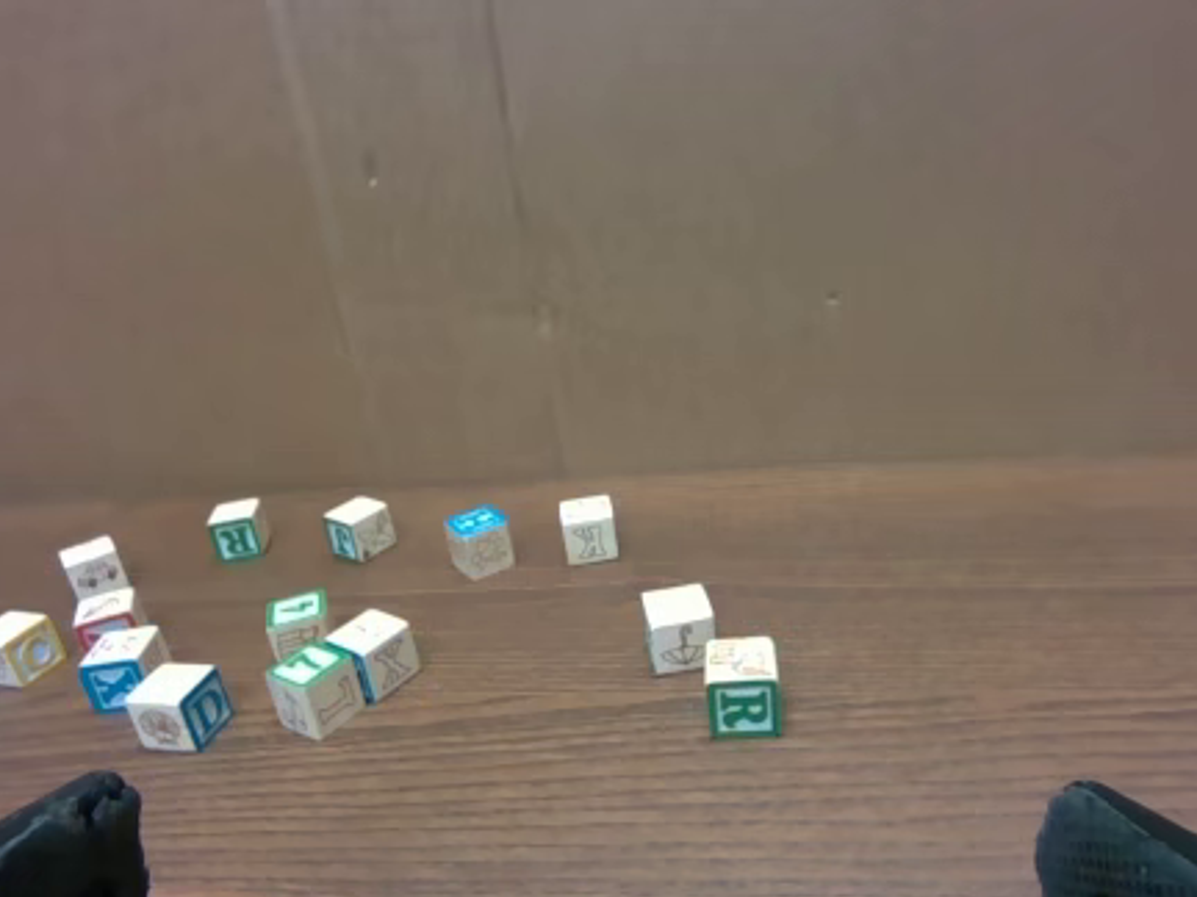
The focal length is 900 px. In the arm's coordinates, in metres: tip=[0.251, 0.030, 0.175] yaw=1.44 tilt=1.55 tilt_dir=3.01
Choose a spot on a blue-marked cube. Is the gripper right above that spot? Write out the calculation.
Blue-marked cube: pixel (131, 651)
Going straight down, the gripper lands: below the picture
Offset right in the picture ~ -0.268 m
Offset up in the picture ~ 0.303 m
Picture right, in the arm's axes = (cos(yaw), sin(yaw)) = (cos(1.44), sin(1.44)) = (0.130, 0.991)
Picture up, in the arm's axes = (-sin(yaw), cos(yaw)) = (-0.991, 0.130)
Move = offset right * picture right + offset up * picture up = -0.268 * (0.130, 0.991) + 0.303 * (-0.991, 0.130) = (-0.335, -0.226) m
Goal = tip + move = (0.251, 0.030) + (-0.335, -0.226) = (-0.084, -0.196) m
Distance to move = sqrt((-0.335)**2 + (-0.226)**2) = 0.404 m
Lined up (within 0.02 m)? 0.404 >= 0.02, so no
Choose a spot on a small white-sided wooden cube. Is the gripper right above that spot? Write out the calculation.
Small white-sided wooden cube: pixel (680, 610)
Going straight down, the gripper lands: below the picture
Offset right in the picture ~ 0.010 m
Offset up in the picture ~ 0.285 m
Picture right, in the arm's axes = (cos(yaw), sin(yaw)) = (cos(1.44), sin(1.44)) = (0.130, 0.991)
Picture up, in the arm's axes = (-sin(yaw), cos(yaw)) = (-0.991, 0.130)
Move = offset right * picture right + offset up * picture up = 0.010 * (0.130, 0.991) + 0.285 * (-0.991, 0.130) = (-0.281, 0.047) m
Goal = tip + move = (0.251, 0.030) + (-0.281, 0.047) = (-0.030, 0.077) m
Distance to move = sqrt((-0.281)**2 + 0.047**2) = 0.285 m
Lined up (within 0.02 m)? 0.285 >= 0.02, so no
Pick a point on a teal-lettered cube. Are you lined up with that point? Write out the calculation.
Teal-lettered cube: pixel (741, 660)
Going straight down, the gripper lands: below the picture
Offset right in the picture ~ 0.033 m
Offset up in the picture ~ 0.241 m
Picture right, in the arm's axes = (cos(yaw), sin(yaw)) = (cos(1.44), sin(1.44)) = (0.130, 0.991)
Picture up, in the arm's axes = (-sin(yaw), cos(yaw)) = (-0.991, 0.130)
Move = offset right * picture right + offset up * picture up = 0.033 * (0.130, 0.991) + 0.241 * (-0.991, 0.130) = (-0.235, 0.064) m
Goal = tip + move = (0.251, 0.030) + (-0.235, 0.064) = (0.016, 0.094) m
Distance to move = sqrt((-0.235)**2 + 0.064**2) = 0.244 m
Lined up (within 0.02 m)? 0.244 >= 0.02, so no
